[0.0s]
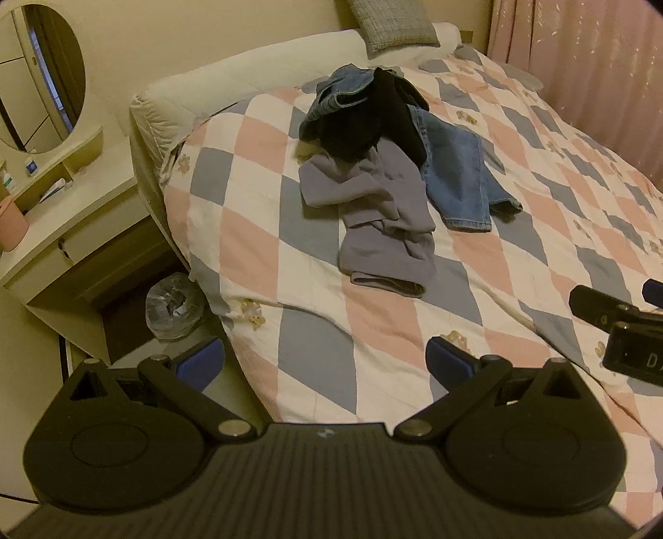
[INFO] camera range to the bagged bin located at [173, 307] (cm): 106.7
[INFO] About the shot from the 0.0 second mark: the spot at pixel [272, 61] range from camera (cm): 85.2
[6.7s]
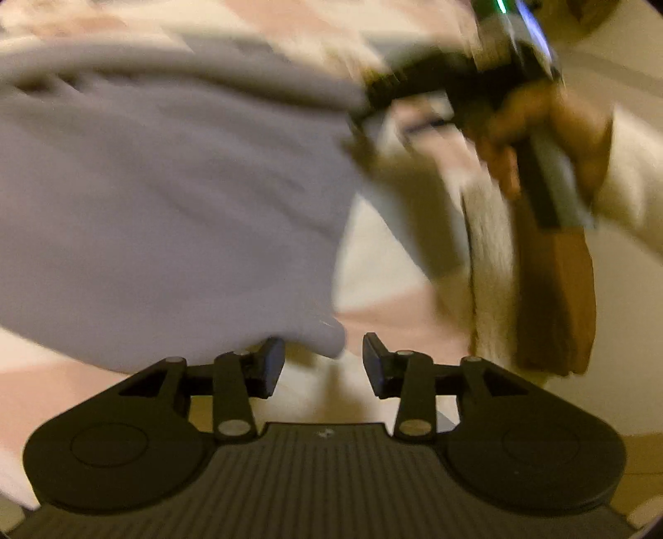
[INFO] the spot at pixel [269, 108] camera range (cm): 27.0
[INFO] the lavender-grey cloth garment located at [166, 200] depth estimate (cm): 19.6
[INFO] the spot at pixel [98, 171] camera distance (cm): 17.6
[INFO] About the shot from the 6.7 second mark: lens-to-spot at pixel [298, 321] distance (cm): 22.8
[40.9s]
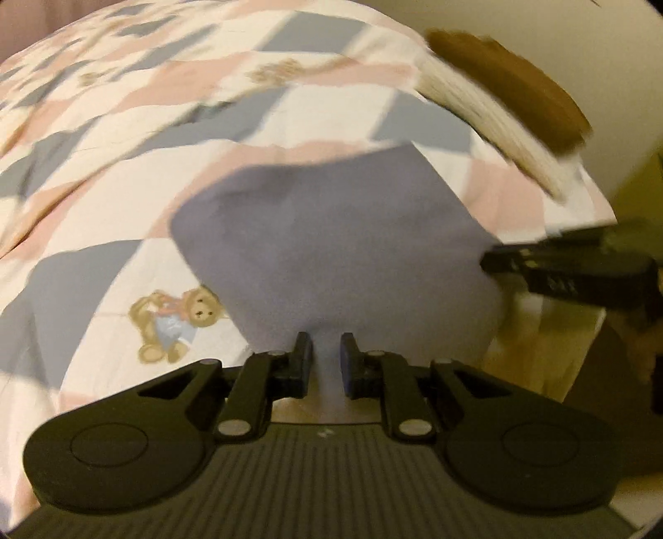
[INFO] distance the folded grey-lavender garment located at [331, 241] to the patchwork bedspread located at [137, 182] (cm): 20.1
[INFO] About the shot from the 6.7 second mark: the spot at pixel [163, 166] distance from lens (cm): 19.7
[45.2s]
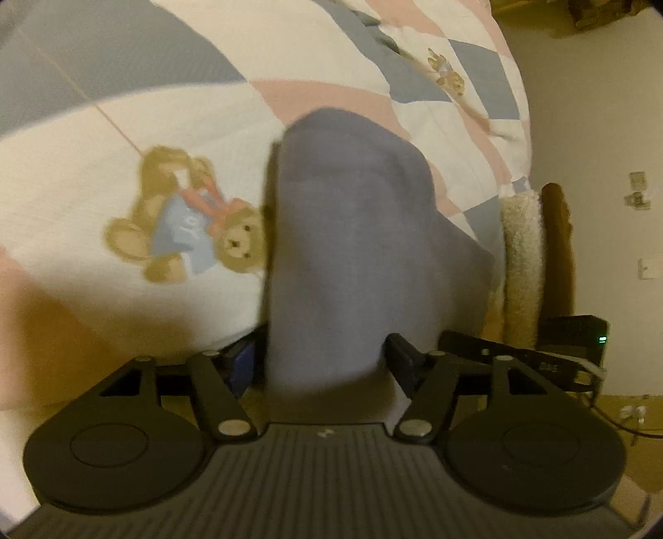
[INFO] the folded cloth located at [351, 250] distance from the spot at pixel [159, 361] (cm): 8.8
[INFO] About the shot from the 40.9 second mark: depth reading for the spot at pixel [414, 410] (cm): 6.8
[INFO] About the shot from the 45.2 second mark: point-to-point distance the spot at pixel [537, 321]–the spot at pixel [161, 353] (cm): 46.3
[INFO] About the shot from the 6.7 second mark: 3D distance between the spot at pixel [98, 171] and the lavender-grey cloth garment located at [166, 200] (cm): 6.2
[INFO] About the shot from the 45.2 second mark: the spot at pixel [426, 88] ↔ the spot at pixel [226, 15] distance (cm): 22.2
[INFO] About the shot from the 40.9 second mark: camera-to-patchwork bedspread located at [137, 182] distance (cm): 25.3
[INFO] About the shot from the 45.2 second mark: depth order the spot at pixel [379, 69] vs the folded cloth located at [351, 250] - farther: spot at pixel [379, 69]
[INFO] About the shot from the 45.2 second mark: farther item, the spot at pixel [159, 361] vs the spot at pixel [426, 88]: spot at pixel [426, 88]
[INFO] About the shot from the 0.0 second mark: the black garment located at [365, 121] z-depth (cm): 54.8
